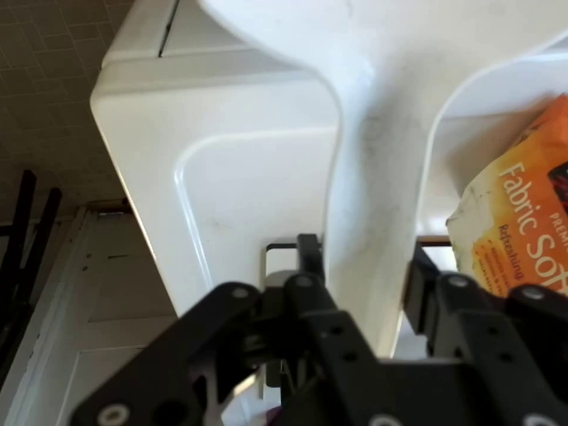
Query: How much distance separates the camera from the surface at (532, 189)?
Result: 24.1 centimetres
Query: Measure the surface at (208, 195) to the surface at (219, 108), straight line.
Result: 7.1 centimetres
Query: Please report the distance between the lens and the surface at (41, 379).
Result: 115.9 centimetres
